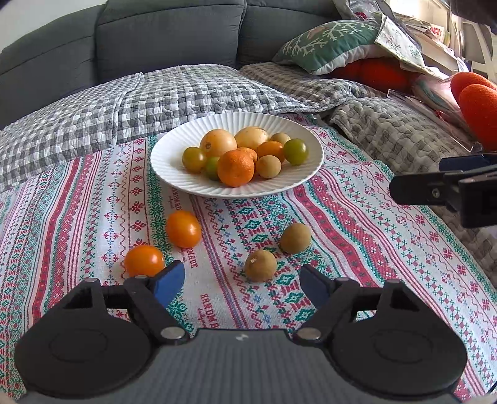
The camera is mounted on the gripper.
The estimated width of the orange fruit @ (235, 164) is 37mm.
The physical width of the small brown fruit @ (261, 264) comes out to 25mm.
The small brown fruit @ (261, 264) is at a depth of 174mm.
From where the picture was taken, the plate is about 281mm away.
